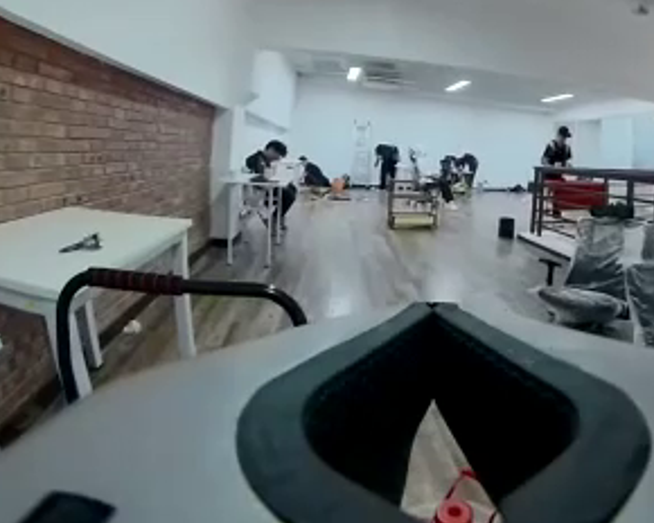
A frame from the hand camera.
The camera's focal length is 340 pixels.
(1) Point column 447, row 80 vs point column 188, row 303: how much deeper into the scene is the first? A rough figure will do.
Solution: 9 ft
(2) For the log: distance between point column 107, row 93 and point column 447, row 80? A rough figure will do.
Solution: 14 ft
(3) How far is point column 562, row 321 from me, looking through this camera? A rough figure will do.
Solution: 6 ft
